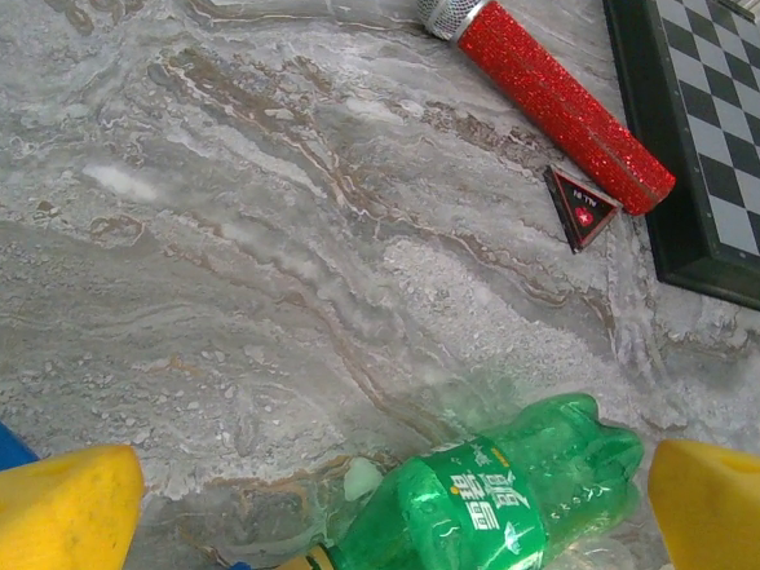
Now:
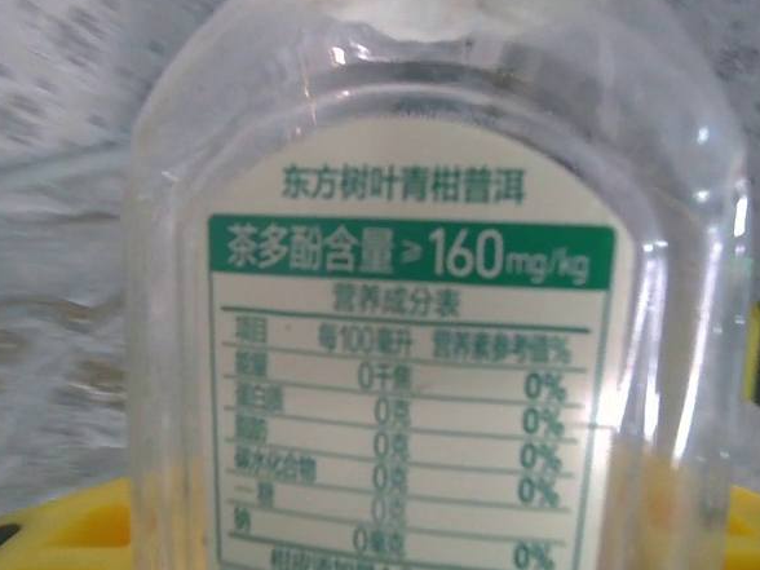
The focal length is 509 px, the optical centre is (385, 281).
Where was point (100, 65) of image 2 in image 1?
out of view
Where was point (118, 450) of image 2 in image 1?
[198, 157]
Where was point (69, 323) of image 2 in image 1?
[190, 10]
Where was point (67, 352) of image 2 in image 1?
[179, 36]
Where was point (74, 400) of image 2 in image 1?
[168, 84]
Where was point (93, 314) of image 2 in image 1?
[220, 15]
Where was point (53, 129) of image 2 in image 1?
out of view
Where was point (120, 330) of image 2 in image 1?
[245, 44]
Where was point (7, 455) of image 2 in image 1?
[72, 100]
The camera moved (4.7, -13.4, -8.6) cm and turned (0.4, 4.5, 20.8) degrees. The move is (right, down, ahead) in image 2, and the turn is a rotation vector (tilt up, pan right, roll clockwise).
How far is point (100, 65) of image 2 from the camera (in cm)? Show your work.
In image 1: out of view, so can't triangulate
Depth ≈ 41.3 cm
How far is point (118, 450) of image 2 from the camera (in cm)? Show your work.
In image 1: (198, 157)
Lens distortion: small
With the camera's turn undone = (198, 157) rotated by (-0.4, -4.5, -20.8) degrees = (119, 241)
Disparity in y = 241 - 450 = -209 px
Pixels from centre = 241 - 281 = -40 px
Depth = (focal length · move down - pixels from centre · move ahead) / disparity = (509 · (-13.4) - (-40) · (-8.6)) / (-209) = (-6820.6 - 344) / (-209) = -7164.6 / (-209) = 34.3 cm
